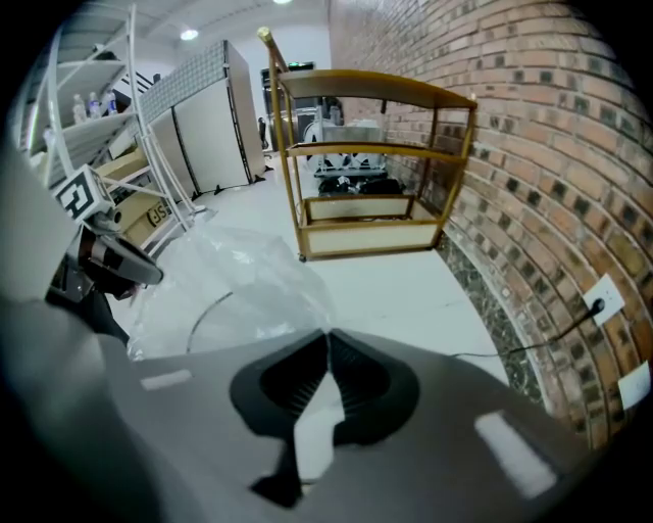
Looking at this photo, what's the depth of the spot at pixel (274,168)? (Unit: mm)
around 2325 mm
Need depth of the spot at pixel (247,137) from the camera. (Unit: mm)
around 1460 mm
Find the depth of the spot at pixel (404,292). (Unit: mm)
around 549 mm
